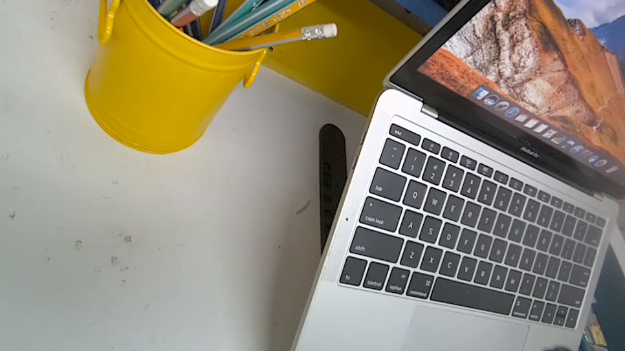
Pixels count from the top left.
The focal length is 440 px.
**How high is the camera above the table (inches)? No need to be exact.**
11 in

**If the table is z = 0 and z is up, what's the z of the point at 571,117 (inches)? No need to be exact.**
8 in

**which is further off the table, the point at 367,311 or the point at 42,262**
the point at 367,311

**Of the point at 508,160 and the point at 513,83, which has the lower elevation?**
the point at 508,160

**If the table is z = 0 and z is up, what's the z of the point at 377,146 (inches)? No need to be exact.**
5 in

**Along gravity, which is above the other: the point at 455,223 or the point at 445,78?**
the point at 445,78

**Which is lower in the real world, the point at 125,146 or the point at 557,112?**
the point at 125,146

